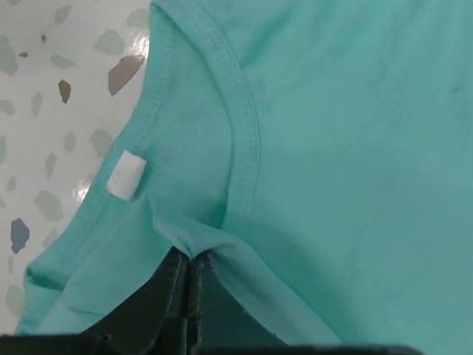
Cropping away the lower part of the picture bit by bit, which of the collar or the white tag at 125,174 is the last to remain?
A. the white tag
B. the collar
B.

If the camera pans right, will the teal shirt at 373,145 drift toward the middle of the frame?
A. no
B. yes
B.

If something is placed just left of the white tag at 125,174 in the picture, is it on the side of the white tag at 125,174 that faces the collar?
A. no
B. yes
A.

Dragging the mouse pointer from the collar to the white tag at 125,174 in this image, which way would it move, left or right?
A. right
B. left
B.

